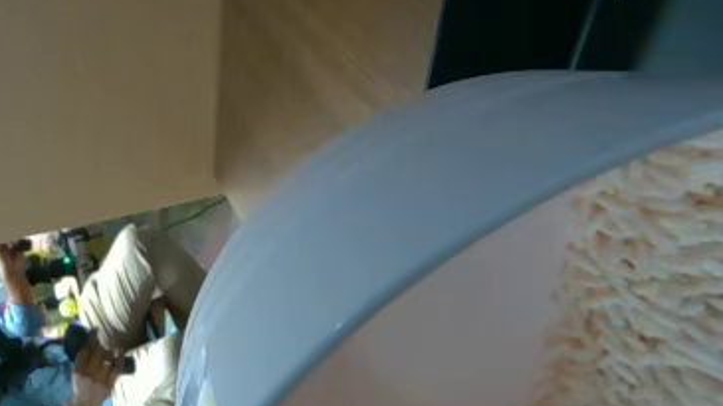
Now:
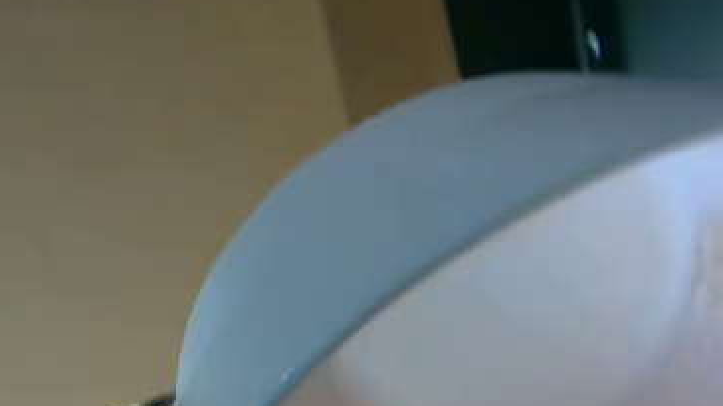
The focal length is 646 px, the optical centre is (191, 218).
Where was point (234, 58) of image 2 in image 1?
out of view
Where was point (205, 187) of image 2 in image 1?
[38, 21]
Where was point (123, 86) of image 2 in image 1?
out of view
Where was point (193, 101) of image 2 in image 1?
out of view
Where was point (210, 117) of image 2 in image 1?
out of view
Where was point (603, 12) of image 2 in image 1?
out of view
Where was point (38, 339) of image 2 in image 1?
out of view
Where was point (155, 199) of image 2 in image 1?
out of view
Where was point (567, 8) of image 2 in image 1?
out of view
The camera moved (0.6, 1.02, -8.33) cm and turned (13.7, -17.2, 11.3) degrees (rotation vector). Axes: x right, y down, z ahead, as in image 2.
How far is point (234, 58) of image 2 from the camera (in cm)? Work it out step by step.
Match in image 1: out of view, so can't triangulate
Depth by eye ≈ 46.9 cm
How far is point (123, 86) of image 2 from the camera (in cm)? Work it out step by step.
Match in image 1: out of view, so can't triangulate
Depth by eye ≈ 46.3 cm
